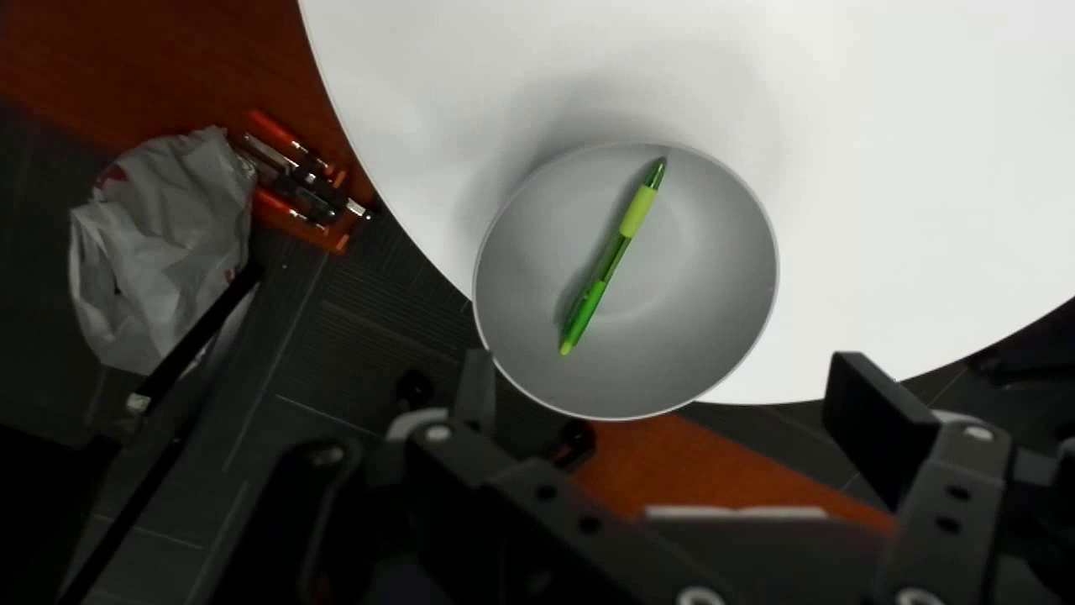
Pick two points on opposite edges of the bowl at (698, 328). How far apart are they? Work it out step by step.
True size ≈ 16.7 cm
Edges: (478, 327), (772, 231)
Apparent size = √((772 - 478)² + (327 - 231)²) = 309 px
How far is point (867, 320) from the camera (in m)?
0.437
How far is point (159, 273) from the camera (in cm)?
88.3
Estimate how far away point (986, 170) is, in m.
0.393
